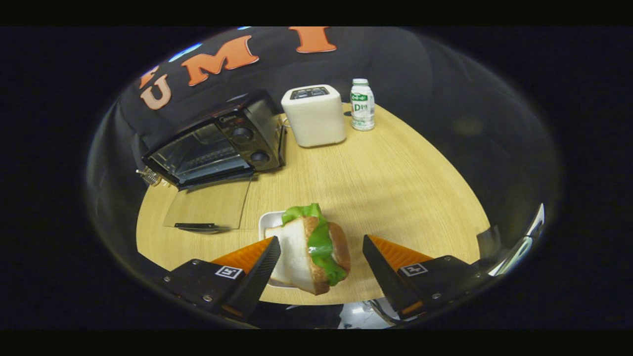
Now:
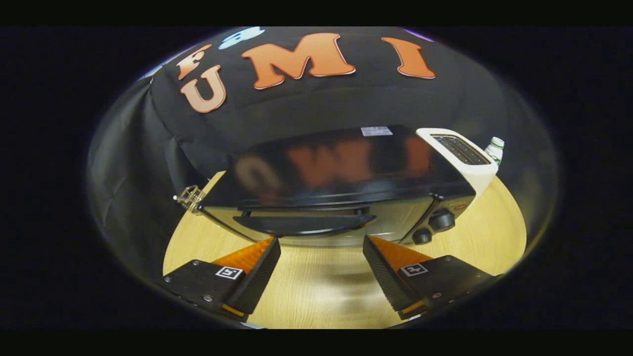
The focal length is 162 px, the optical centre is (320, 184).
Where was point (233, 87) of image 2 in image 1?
[175, 87]
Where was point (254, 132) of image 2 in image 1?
[194, 117]
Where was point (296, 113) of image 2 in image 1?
[219, 97]
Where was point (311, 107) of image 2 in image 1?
[229, 90]
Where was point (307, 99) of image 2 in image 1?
[226, 85]
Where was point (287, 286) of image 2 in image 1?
[197, 213]
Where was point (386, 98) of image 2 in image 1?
[285, 72]
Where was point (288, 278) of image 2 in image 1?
[198, 208]
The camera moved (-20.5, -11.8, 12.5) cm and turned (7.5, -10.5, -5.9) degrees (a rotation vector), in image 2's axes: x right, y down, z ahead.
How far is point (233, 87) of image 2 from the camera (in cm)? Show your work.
Same point in image 1: (175, 87)
Lens distortion: too large to triangulate
Depth by eye ≈ 41.0 cm
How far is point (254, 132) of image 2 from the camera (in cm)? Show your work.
Same point in image 1: (194, 117)
Lens distortion: too large to triangulate
Depth by eye ≈ 55.5 cm
